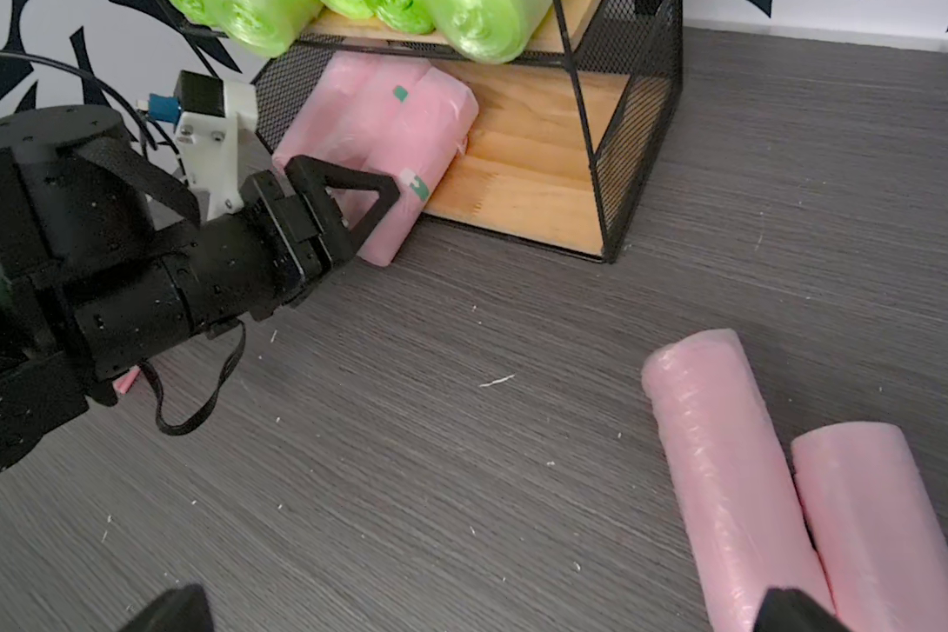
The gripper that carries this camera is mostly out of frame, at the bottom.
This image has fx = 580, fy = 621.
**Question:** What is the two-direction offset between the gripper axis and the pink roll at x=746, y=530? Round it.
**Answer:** right: 0.11 meters, down: 0.12 meters

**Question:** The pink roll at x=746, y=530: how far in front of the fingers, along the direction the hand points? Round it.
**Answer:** about 0.12 meters

